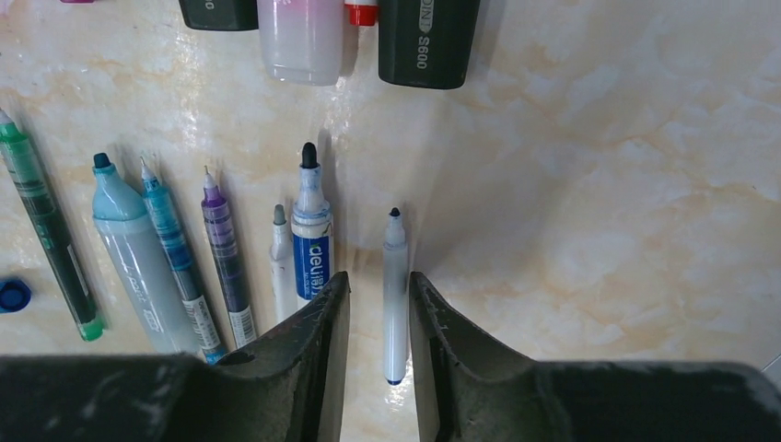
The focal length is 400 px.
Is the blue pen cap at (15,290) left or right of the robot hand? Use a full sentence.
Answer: To reach the blue pen cap at (15,290), the hand has to go left.
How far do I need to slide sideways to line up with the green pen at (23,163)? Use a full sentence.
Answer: The side offset from the fingertips to the green pen at (23,163) works out to 14.3 centimetres left.
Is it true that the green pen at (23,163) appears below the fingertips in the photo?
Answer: No.
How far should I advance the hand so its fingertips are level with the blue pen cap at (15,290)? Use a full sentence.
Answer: The forward offset of the blue pen cap at (15,290) from the gripper's fingertips along the gripper's axis is 2.5 centimetres.
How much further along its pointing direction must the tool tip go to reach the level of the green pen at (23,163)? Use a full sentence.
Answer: In the gripper's forward direction, the gap from the tips to the green pen at (23,163) measures 4.0 centimetres.
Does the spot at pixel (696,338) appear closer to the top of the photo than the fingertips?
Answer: No.
